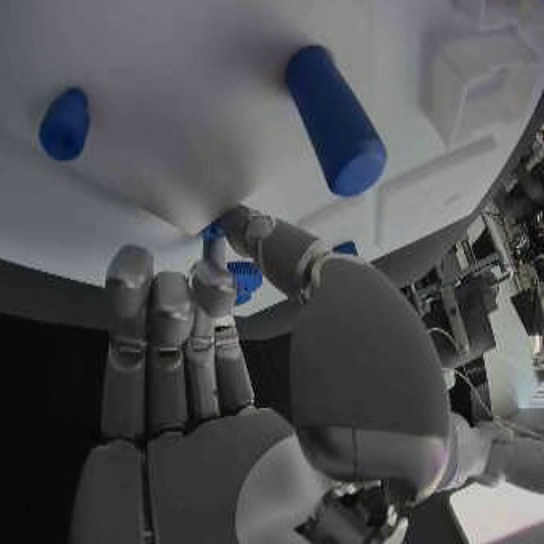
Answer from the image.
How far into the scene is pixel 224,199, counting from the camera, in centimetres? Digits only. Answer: 10.1
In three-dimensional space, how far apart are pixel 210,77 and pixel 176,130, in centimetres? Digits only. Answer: 1.9
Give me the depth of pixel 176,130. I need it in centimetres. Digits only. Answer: 6.4
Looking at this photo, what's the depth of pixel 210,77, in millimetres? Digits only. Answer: 54
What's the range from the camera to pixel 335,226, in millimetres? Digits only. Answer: 163
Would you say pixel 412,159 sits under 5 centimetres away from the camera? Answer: no
